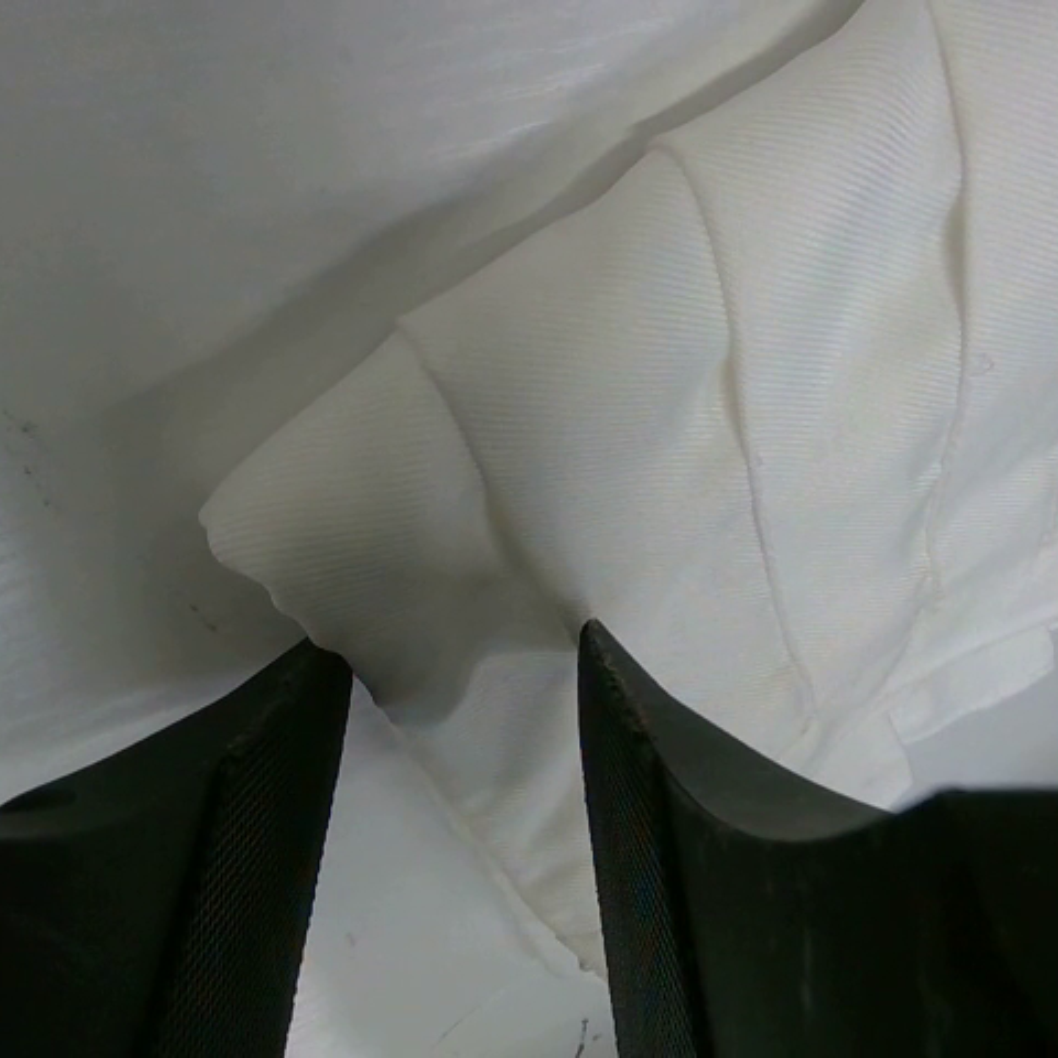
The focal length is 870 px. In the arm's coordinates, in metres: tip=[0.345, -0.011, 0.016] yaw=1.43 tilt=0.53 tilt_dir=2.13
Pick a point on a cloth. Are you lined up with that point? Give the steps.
Cloth: at (823, 413)
Spot straight below the gripper: (456, 633)
Error right in the image ≈ 0.068 m
Error up in the image ≈ 0.032 m
Image right, in the arm's axes = (cos(yaw), sin(yaw)) = (cos(1.43), sin(1.43)) = (0.140, 0.990)
Image up, in the arm's axes = (-sin(yaw), cos(yaw)) = (-0.990, 0.140)
Move = error right · image right + error up · image up = 0.068 · (0.140, 0.990) + 0.032 · (-0.990, 0.140) = (-0.022, 0.072) m
Target = tip + move = (0.345, -0.011) + (-0.022, 0.072) = (0.323, 0.061) m
Distance to move = √((-0.022)² + 0.072²) = 0.075 m
Lined up (within 0.02 m)? 0.075 ≥ 0.02, so no
